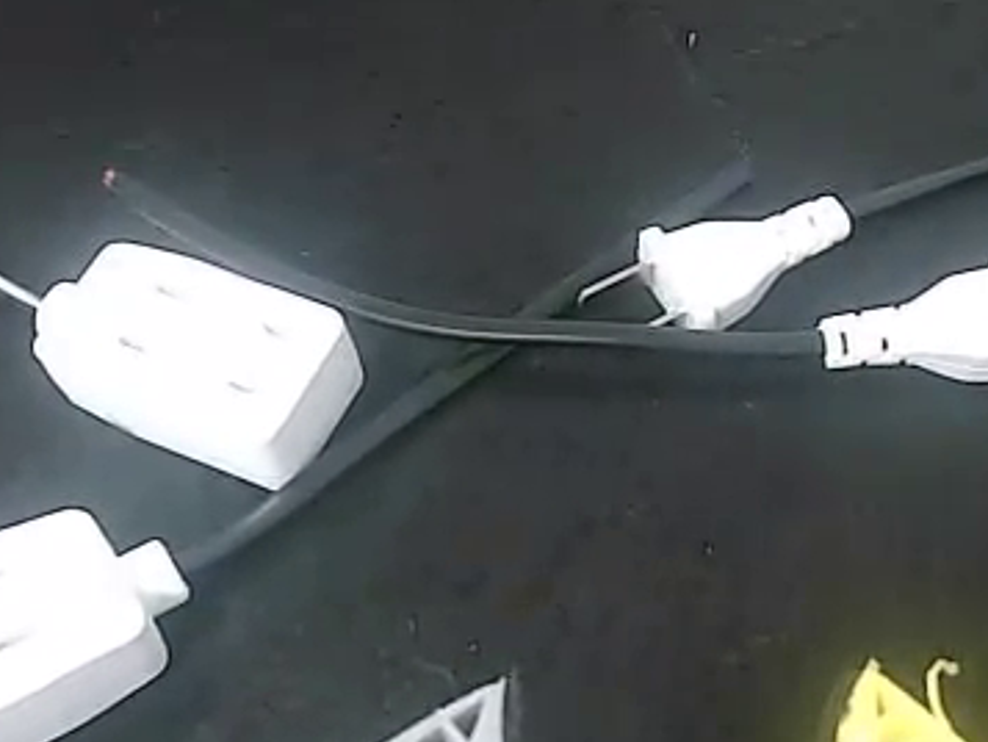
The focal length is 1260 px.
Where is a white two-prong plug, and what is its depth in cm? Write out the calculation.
Position in the image: (707, 269)
Opposite edges: (710, 223), (728, 324)
Span in pixels = √((728 − 710)² + (324 − 223)²) = 103 px
True span ≈ 2.0 cm
Depth = focal length × true span / span in pixels = 1260 × 2.0 / 103 = 24.5 cm
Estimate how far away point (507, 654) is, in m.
0.205
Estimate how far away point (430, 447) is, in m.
0.224
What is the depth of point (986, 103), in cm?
26.0
